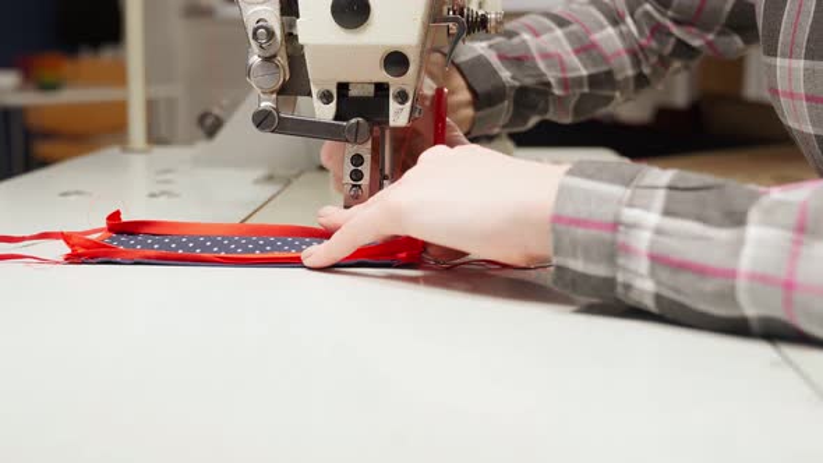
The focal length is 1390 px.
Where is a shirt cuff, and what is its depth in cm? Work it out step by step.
Position in the image: (590, 228)
Edges: (579, 296), (601, 162)
Size in pixels = √((601 − 579)² + (296 − 162)²) = 136 px
Actual size ≈ 7.6 cm
Distance from the camera = focal length × actual size / size in pixels = 1390 × 7.6 / 136 = 77.7 cm
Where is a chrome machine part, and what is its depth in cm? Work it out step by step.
Position in the image: (359, 173)
Edges: (355, 205), (364, 141)
Size in pixels = √((364 − 355)² + (205 − 141)²) = 65 px
Actual size ≈ 4.5 cm
Distance from the camera = focal length × actual size / size in pixels = 1390 × 4.5 / 65 = 96.2 cm
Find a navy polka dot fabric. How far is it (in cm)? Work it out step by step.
Position in the image: (212, 243)
Edges: (106, 240), (321, 243)
Size in pixels = √((321 − 106)² + (243 − 240)²) = 215 px
Actual size ≈ 14.5 cm
Distance from the camera = focal length × actual size / size in pixels = 1390 × 14.5 / 215 = 93.7 cm
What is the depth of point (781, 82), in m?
1.019
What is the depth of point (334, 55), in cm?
91.7
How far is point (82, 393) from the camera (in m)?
0.698
